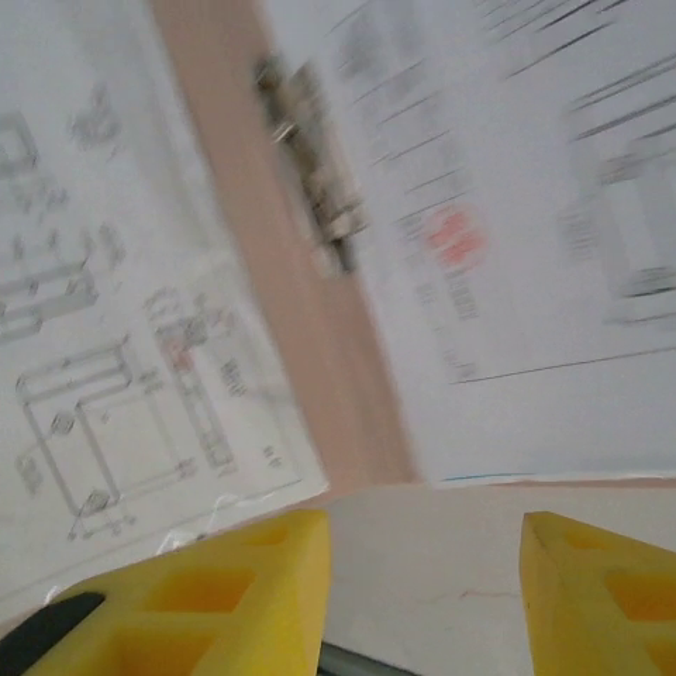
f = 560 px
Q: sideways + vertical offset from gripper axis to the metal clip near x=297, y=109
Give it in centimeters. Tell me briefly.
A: You'd move 5.4 centimeters left and 5.4 centimeters up.
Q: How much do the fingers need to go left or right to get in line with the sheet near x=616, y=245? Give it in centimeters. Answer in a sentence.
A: Seen from the wrist camera, the sheet near x=616, y=245 is offset from the fingertips by 6.0 centimeters right.
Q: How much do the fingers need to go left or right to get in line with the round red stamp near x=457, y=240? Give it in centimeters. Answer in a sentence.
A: Seen from the wrist camera, the round red stamp near x=457, y=240 is offset from the fingertips by 1.2 centimeters right.
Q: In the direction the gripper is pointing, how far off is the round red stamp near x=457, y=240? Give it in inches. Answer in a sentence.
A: The fingertips would draw even with the round red stamp near x=457, y=240 after a forward move of 5.3 inches.
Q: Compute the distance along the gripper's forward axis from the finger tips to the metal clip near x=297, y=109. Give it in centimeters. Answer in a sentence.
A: The fingertips would draw even with the metal clip near x=297, y=109 after a forward move of 18.1 centimeters.
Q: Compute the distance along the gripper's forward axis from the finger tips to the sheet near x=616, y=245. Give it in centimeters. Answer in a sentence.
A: The fingertips would draw even with the sheet near x=616, y=245 after a forward move of 10.2 centimeters.
